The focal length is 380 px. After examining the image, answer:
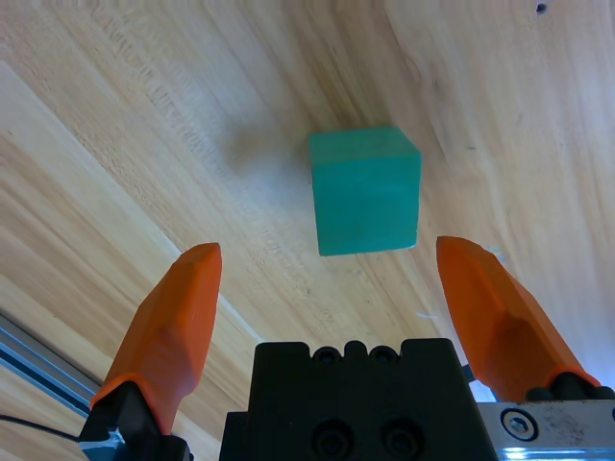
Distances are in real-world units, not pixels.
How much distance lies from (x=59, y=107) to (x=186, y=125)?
5.4 centimetres

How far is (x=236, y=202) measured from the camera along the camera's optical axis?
18.6 centimetres

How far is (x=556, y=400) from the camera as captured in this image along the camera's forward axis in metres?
0.081

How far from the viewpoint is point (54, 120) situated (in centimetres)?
16.3

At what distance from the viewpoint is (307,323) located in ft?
0.756

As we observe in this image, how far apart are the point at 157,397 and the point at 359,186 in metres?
0.094

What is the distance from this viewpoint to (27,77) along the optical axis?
15.3 cm

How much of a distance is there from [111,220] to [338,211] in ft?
0.389

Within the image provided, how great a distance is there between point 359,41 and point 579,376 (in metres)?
0.134

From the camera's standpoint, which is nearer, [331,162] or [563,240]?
[331,162]

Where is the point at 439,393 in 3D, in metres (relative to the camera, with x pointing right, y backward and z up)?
(0.025, -0.069, -0.030)

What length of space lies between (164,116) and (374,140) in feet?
0.297

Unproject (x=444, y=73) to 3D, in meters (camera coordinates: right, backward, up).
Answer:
(0.058, -0.159, 0.068)

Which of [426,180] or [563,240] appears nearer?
[426,180]

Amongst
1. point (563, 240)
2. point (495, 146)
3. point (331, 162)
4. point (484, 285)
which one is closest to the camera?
point (484, 285)

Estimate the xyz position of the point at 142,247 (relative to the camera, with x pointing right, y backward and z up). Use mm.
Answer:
(-86, -198, -7)

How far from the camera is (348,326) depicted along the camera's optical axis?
0.765 ft

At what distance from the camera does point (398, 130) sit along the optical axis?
16.5 cm

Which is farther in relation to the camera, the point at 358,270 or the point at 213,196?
the point at 358,270

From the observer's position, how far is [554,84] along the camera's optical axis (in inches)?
6.40

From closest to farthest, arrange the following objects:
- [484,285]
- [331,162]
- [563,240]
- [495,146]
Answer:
[484,285], [331,162], [495,146], [563,240]

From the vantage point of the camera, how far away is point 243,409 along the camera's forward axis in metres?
0.273

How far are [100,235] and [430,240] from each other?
0.172 meters
